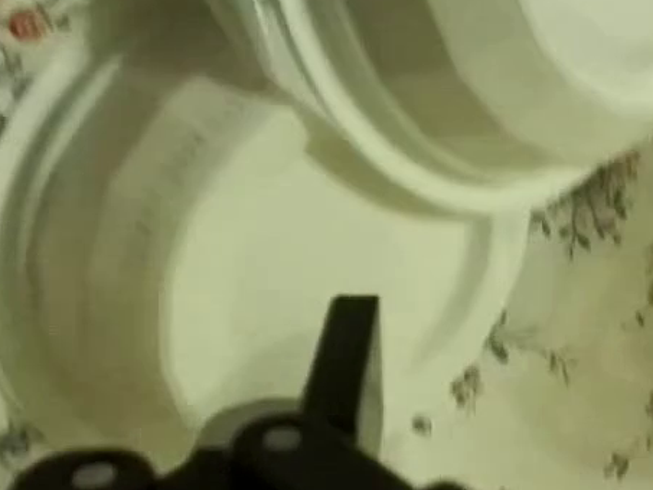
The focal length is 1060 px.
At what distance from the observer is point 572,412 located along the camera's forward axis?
0.335 meters

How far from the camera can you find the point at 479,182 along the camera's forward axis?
0.215 metres

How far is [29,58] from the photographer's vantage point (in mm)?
198

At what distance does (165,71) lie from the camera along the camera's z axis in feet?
0.662

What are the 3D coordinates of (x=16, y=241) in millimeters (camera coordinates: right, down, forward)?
(-57, -1, 207)

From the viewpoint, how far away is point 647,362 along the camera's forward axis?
347mm

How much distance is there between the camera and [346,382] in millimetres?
130

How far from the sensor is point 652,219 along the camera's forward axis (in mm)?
319

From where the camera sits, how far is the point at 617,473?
0.361 meters

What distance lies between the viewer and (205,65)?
201 millimetres
